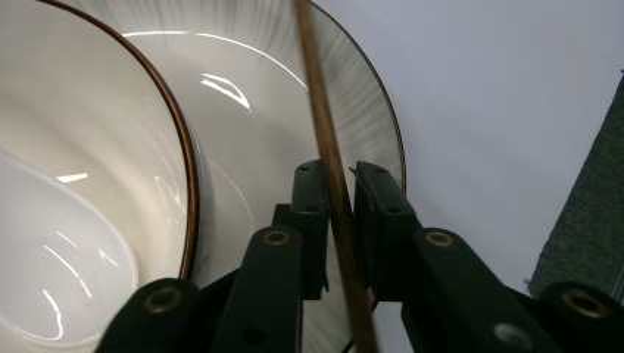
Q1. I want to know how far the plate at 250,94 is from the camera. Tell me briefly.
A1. Roughly 14cm from the viewpoint.

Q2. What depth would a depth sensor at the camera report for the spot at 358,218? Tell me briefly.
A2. Looks like 9cm.

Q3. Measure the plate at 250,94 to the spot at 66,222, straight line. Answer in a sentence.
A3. My estimate is 8cm.

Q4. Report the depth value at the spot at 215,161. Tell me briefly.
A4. Around 14cm.

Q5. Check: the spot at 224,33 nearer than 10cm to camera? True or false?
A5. false

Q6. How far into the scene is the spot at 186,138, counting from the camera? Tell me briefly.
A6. Roughly 7cm.

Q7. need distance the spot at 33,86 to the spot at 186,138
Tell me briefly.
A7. Just about 7cm.

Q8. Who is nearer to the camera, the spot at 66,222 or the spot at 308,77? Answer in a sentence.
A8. The spot at 66,222 is nearer the lens.

